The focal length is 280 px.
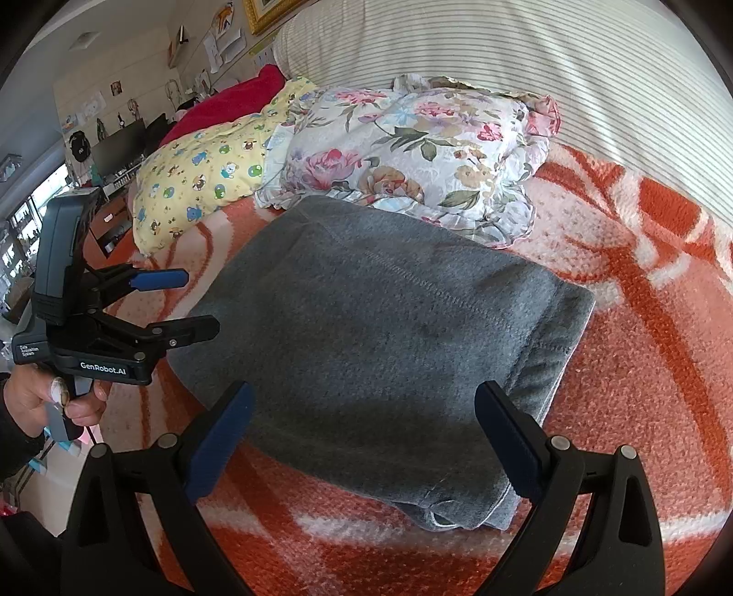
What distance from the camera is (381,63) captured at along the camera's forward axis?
14.56 inches

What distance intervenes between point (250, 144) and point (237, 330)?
1.348 feet

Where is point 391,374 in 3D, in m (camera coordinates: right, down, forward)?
(0.015, 0.040, 0.155)

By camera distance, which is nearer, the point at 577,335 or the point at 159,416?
the point at 577,335

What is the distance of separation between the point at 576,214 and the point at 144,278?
44.5cm

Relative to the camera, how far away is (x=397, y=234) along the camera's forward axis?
225mm

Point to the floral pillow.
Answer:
(412, 155)

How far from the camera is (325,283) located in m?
0.202

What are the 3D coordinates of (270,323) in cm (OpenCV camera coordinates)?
(-6.7, 1.5, 19.4)

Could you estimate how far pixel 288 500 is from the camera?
15.5 cm

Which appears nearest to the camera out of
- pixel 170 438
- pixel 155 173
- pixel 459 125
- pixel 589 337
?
pixel 170 438

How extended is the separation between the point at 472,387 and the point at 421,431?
0.120ft

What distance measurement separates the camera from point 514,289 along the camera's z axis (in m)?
0.158

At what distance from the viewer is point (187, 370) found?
190 mm

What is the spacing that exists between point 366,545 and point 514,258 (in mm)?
215

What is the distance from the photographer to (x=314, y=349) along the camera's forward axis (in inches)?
6.78

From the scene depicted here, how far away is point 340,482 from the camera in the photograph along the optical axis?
0.353 feet

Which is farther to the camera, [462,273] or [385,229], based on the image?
[385,229]
